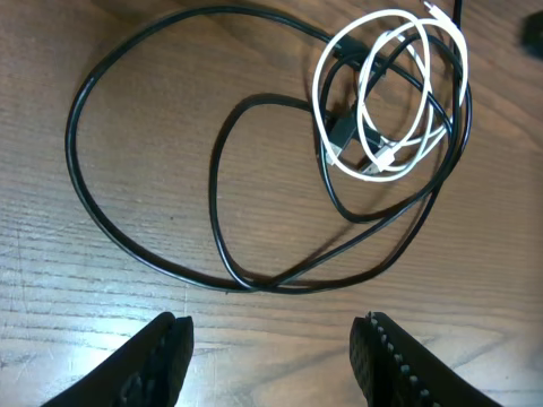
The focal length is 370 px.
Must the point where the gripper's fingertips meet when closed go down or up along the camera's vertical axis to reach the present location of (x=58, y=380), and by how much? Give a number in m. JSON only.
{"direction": "down", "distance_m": 0.065}

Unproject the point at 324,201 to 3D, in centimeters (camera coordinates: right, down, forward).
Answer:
(3.6, -0.1, 25.2)

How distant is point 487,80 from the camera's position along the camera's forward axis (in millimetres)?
294

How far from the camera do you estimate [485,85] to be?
294mm

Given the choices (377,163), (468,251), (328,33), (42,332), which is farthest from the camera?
(468,251)

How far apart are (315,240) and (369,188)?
5.6 cm

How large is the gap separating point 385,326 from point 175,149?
15.9cm

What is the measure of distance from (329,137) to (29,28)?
172 millimetres

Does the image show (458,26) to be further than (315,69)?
Yes

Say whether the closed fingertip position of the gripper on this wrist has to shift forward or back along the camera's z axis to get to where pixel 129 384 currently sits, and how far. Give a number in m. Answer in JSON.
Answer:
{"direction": "back", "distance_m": 0.031}

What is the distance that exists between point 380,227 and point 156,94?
0.179m

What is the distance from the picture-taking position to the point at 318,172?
247mm

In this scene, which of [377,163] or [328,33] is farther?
[377,163]

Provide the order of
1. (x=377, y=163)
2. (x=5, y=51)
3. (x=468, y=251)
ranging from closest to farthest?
1. (x=5, y=51)
2. (x=377, y=163)
3. (x=468, y=251)

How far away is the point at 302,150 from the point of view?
0.785 ft

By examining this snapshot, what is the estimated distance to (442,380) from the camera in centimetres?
6.1

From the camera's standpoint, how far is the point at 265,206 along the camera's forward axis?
0.235 meters

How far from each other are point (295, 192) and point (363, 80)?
3.43 inches

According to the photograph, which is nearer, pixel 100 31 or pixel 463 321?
pixel 100 31

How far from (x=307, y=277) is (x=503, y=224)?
0.671 feet

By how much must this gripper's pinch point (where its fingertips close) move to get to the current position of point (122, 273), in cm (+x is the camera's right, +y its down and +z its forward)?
(-8.4, 0.6, 11.3)

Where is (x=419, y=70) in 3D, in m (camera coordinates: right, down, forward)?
(0.108, -0.097, 0.266)

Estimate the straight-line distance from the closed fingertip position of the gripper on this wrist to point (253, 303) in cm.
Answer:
15.3

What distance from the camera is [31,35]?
173 mm

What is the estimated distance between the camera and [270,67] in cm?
22.2

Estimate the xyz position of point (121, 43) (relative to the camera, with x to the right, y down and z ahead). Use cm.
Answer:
(-7.7, -8.2, 18.8)

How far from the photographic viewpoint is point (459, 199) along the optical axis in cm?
30.4
